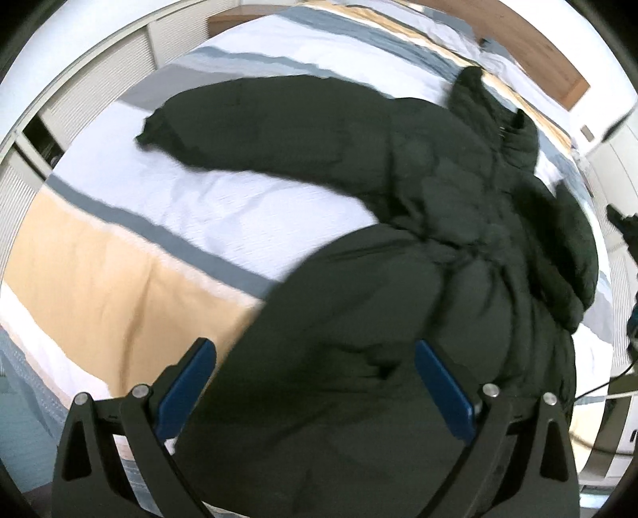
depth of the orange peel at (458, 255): I can't find the orange peel in this picture.
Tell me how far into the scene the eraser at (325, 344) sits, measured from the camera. No eraser in view, so I can't say.
Locate a striped duvet with one point. (120, 255)
What's the straight distance from pixel (249, 339) over to pixel (247, 398)? Around 1.8 inches, point to point.
The puffy dark green padded jacket at (418, 223) — depth? 9.2 inches or so.
In this picture, how far from the camera is pixel (436, 254)? Somewhere near 8.9 inches.
